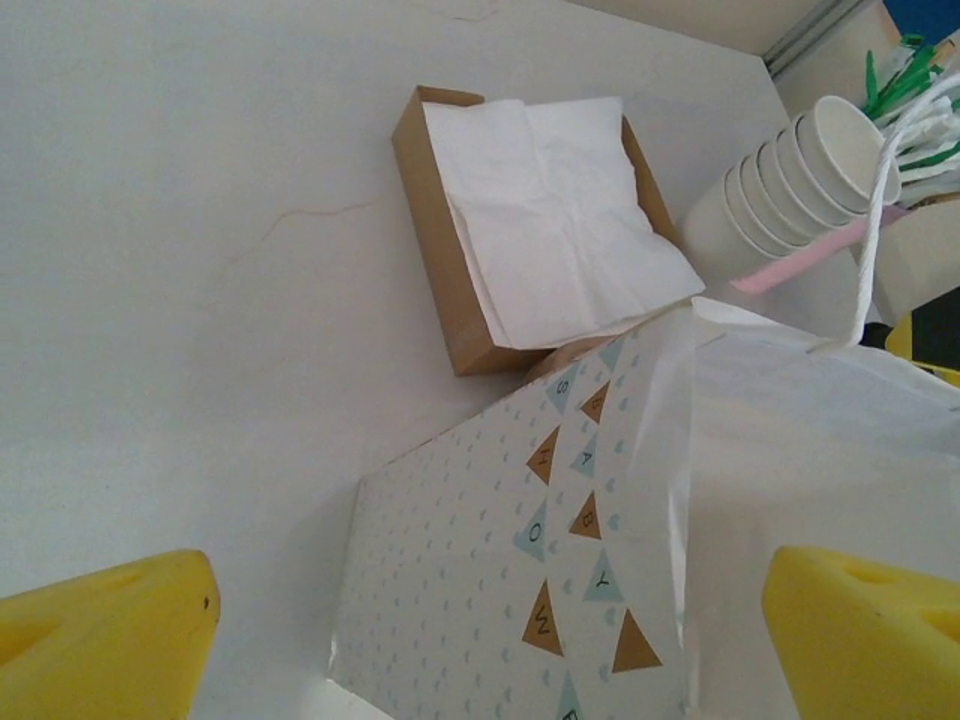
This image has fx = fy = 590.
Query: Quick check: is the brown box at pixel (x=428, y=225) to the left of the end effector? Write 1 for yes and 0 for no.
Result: 1
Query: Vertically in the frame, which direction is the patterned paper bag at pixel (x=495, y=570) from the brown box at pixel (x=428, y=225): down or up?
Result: down
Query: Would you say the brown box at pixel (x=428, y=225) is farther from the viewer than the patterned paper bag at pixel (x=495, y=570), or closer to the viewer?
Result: farther
